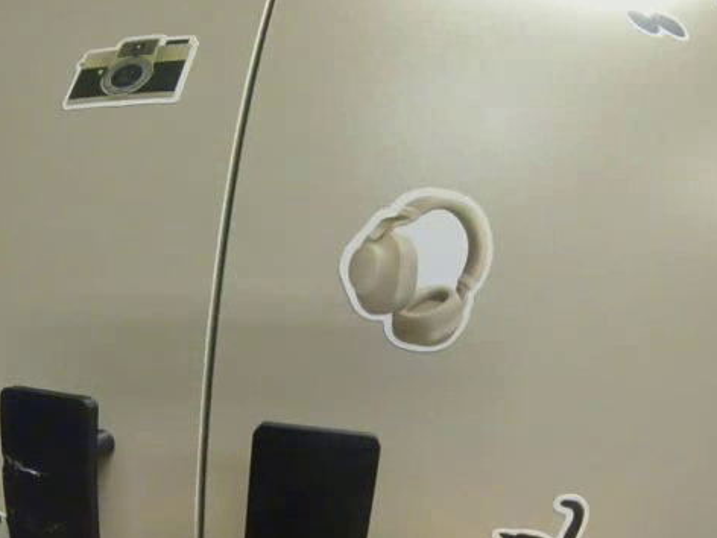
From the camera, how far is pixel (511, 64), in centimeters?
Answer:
~18.6 centimeters
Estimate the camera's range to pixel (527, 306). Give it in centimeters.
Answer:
~16.0 centimeters
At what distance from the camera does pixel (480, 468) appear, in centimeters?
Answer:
~14.7 centimeters
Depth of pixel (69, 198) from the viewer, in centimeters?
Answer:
~16.7 centimeters
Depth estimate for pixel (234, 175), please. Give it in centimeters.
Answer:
~16.9 centimeters
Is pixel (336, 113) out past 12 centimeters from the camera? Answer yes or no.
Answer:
Yes
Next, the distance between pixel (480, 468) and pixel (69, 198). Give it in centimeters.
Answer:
~19.1 centimeters
